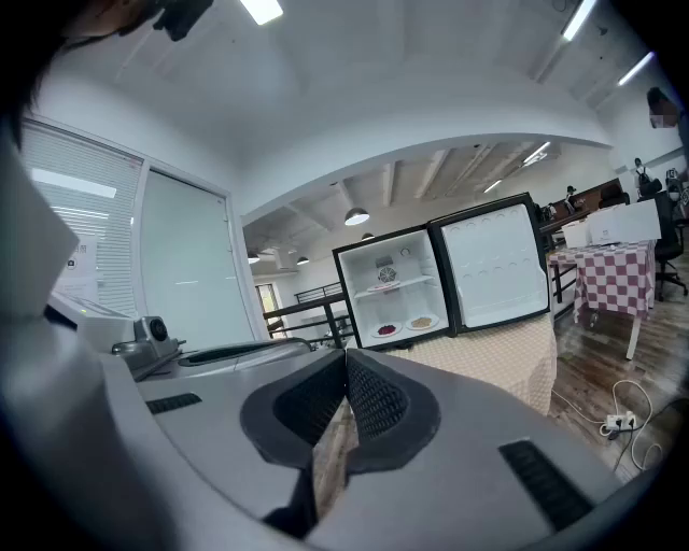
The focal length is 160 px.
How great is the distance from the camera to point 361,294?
2.323 feet

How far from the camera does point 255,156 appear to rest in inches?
64.73

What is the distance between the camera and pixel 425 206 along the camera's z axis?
474.4cm

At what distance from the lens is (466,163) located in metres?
3.310

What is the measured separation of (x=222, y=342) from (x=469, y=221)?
1833 mm

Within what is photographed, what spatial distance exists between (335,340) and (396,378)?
156.5cm

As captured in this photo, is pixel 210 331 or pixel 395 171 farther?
pixel 395 171

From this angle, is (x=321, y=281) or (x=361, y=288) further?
(x=321, y=281)

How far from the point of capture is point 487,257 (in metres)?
0.477

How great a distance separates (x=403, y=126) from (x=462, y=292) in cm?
176.7

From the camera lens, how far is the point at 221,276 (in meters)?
1.309

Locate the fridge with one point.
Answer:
[405, 285]

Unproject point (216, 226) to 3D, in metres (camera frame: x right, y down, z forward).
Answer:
(-1.304, -0.464, 1.362)

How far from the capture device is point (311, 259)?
475.2 centimetres

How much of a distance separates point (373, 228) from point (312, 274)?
234.5 cm

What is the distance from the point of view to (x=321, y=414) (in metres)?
0.078

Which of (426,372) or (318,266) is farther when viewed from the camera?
(318,266)

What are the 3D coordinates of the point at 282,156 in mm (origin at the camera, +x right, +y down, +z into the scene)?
(-726, -1330, 1568)
